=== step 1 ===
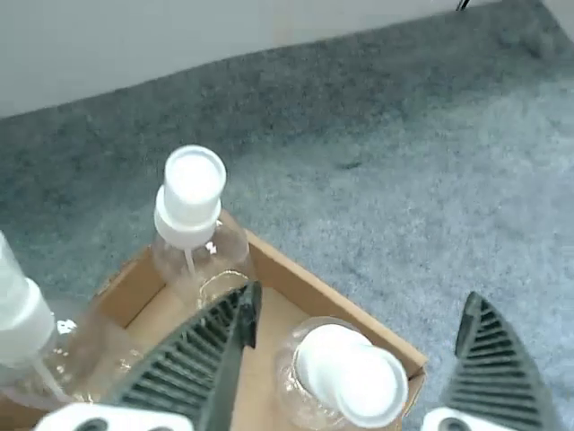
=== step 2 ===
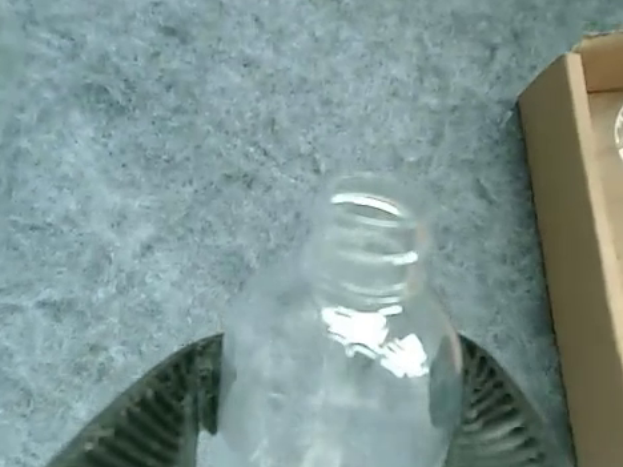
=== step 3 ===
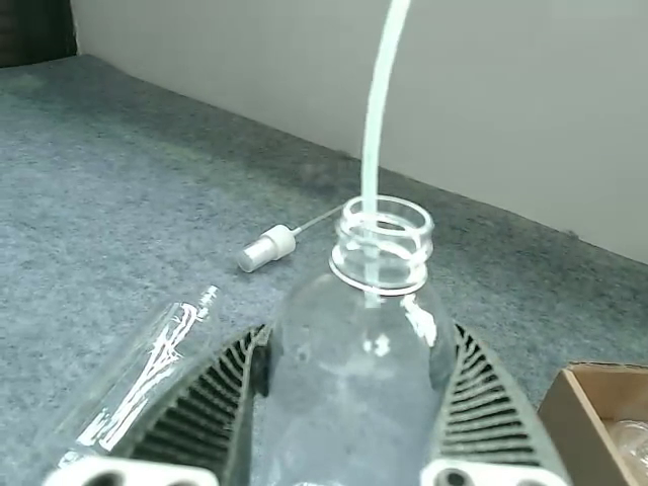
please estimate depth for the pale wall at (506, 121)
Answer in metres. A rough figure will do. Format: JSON {"value_m": 0.42}
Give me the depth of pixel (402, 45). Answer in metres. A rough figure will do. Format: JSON {"value_m": 0.44}
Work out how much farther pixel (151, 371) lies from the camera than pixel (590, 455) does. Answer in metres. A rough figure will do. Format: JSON {"value_m": 0.04}
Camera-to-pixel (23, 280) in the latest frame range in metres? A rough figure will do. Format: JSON {"value_m": 0.29}
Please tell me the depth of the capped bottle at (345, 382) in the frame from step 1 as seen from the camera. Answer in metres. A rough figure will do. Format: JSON {"value_m": 0.10}
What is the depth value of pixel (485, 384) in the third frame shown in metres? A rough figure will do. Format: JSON {"value_m": 0.10}
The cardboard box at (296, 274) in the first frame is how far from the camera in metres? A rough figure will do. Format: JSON {"value_m": 0.22}
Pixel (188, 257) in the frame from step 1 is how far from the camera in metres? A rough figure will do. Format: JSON {"value_m": 0.16}
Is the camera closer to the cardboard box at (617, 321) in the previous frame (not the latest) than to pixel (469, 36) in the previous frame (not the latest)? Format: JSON {"value": true}
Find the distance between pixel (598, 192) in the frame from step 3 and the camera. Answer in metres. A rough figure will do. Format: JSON {"value_m": 0.41}
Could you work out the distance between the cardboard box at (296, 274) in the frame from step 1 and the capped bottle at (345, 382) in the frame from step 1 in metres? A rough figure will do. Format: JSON {"value_m": 0.12}
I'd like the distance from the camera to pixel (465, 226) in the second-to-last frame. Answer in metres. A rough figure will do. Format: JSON {"value_m": 0.23}
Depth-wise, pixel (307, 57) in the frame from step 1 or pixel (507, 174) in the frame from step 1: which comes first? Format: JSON {"value": "pixel (507, 174) in the frame from step 1"}
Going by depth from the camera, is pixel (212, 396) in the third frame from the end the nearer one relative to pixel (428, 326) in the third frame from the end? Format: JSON {"value": true}
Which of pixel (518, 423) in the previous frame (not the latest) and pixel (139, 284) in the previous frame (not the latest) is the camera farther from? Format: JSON {"value": "pixel (139, 284) in the previous frame (not the latest)"}
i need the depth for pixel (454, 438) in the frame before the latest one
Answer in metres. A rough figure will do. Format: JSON {"value_m": 0.10}
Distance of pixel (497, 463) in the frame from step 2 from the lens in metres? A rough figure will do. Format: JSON {"value_m": 0.09}
